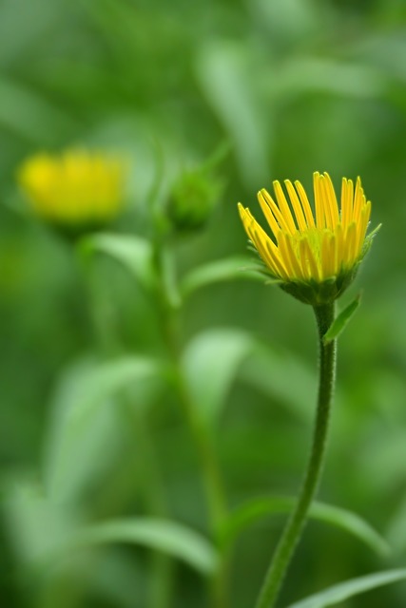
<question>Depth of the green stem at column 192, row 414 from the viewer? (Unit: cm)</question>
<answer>50.8 centimetres.</answer>
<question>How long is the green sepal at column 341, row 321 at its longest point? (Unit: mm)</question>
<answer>14 millimetres.</answer>
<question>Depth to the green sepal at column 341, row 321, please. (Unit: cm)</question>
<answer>35.1 centimetres.</answer>
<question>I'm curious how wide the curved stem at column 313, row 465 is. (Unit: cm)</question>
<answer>0.3 centimetres.</answer>
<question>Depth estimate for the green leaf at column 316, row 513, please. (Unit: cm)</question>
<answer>41.7 centimetres.</answer>
